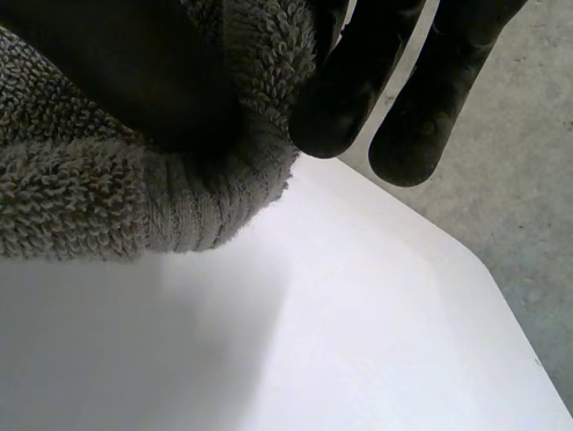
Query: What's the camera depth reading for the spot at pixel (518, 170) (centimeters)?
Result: 62.6
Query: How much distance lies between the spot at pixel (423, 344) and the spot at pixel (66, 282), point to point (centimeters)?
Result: 24.2
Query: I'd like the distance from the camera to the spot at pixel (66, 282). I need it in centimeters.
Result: 18.3
